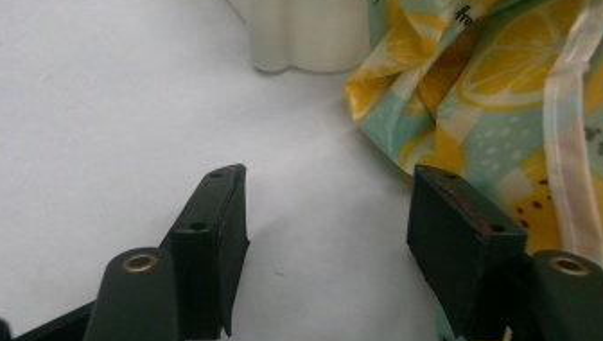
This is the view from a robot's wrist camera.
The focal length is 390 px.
- Which one is farther, camera-wise: pixel <598, 0> or pixel <349, 182>?
= pixel <349, 182>
- Distance of pixel <397, 291> from the lens? Use centimeters. Number only.
= 10.6
- Please give distance of the shallow white tray near <305, 13> from pixel <598, 0>. Use centimeters. Number only.
= 7.5
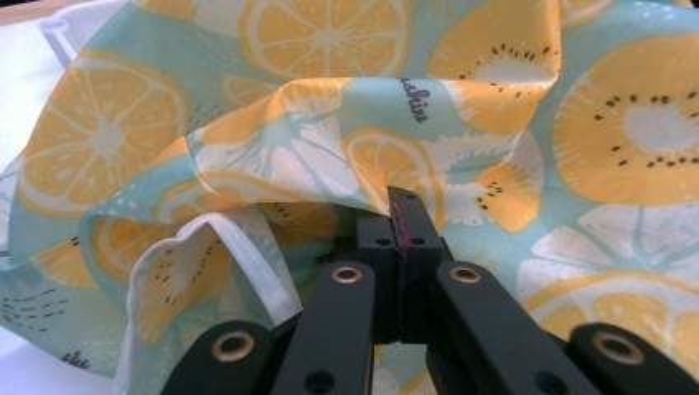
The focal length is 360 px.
- Which one is farther, camera-wise: pixel <109, 343> or pixel <297, 135>?
= pixel <109, 343>
- Distance of pixel <262, 148> from the lens? Use centimeters. Number only.
= 9.2
- Please give distance of pixel <109, 343> from pixel <262, 148>. Use centimeters. Number only.
= 8.6
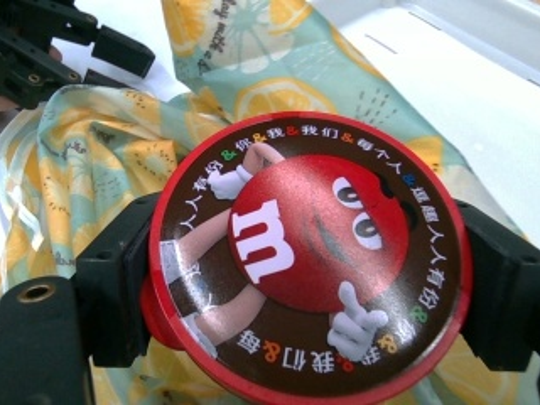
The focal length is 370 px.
- Which one is farther, camera-wise: the lemon cloth near <110, 159> or pixel <259, 179>?
= lemon cloth near <110, 159>
- Distance of pixel <21, 233> from the lens? Use centimeters. Number only.
= 18.0
- Please give distance of the lemon cloth near <110, 159> from the round red tin near <306, 257>. Use centimeters. Number only.
= 14.8
